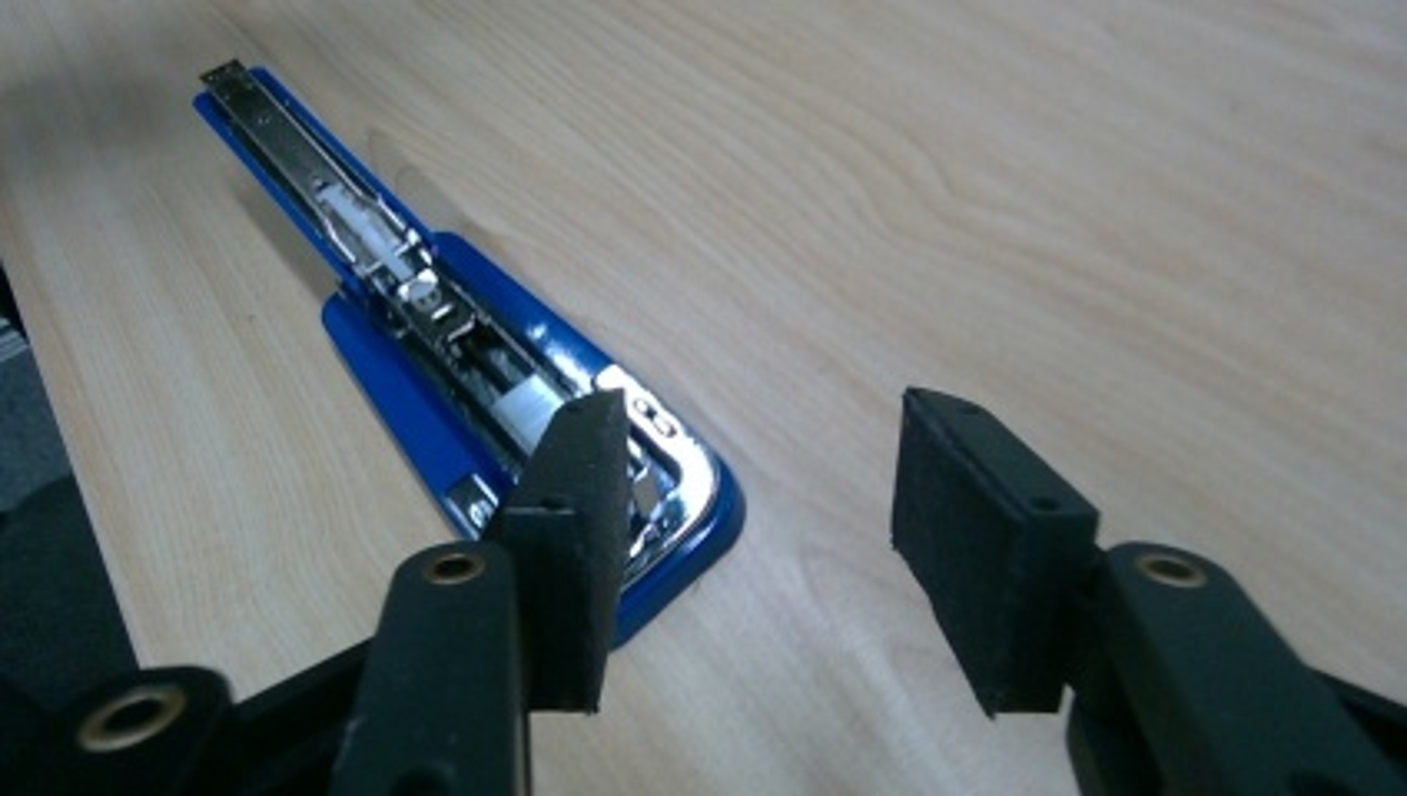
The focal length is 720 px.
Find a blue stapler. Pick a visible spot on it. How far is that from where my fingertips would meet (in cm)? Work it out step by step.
Where the fingertips would meet: pixel (758, 439), depth ~ 11.2 cm
Blue stapler: pixel (466, 356), depth ~ 17.3 cm
Ahead = object depth - fingertip depth = 17.3 - 11.2 = 6.1 cm
Right of the fingertips ~ -6.5 cm
Down from the fingertips ~ -1.6 cm
Straight-line distance = sqrt(ahead**2 + right**2 + down**2) = sqrt(6.1**2 + (-6.5)**2 + (-1.6)**2) = 9.1 cm
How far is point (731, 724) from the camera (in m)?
0.148
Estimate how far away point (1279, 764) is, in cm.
4.6
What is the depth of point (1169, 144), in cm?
23.0
